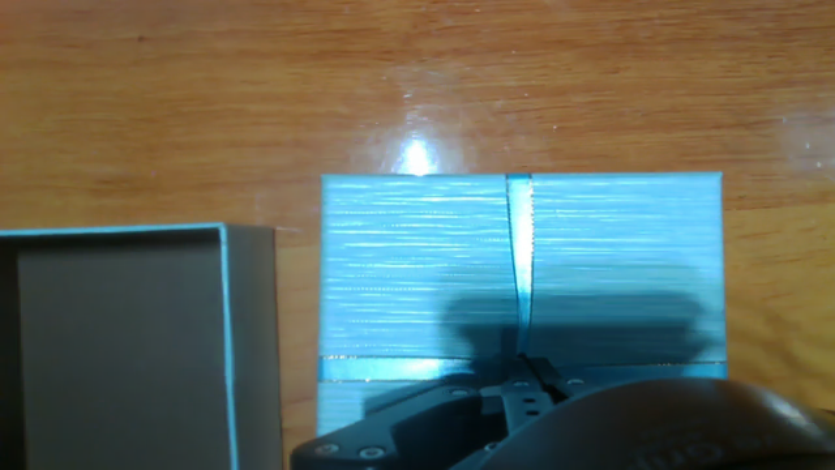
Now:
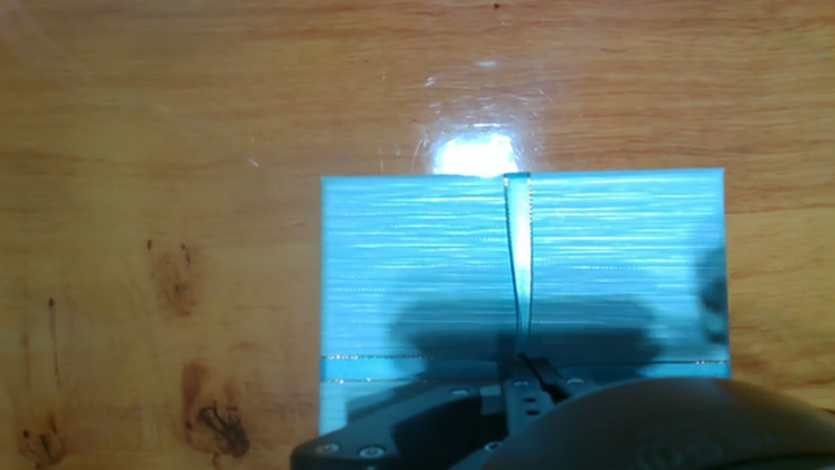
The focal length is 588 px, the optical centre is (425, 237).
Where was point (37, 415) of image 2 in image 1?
out of view
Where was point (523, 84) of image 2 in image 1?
[168, 115]
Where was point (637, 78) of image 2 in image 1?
[278, 110]
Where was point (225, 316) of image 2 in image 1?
out of view
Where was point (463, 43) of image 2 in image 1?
[109, 75]
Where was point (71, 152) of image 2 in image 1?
out of view
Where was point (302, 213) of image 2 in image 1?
out of view
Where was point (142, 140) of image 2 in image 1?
out of view
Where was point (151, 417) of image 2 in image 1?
out of view
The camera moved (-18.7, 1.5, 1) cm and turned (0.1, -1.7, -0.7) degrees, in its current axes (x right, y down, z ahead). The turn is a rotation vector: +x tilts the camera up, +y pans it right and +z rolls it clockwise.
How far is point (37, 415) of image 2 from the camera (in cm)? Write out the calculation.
Same point in image 1: out of view, so can't triangulate
Depth by eye ≈ 33.4 cm
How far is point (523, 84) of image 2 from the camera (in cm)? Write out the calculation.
Same point in image 1: (168, 115)
Lens distortion: small
Without the rotation = (168, 115) rotated by (-0.1, 1.7, 0.7) degrees = (190, 115)
Shift in x = 190 - 523 = -333 px
Pixels from centre = 190 - 425 = -235 px
Depth = (focal length * move right - pixels from centre * move ahead) / shift = (588 * (-18.7) - (-235) * 1) / (-333) = (-10995.6 - (-235)) / (-333) = -10760.6 / (-333) = 32.3 cm
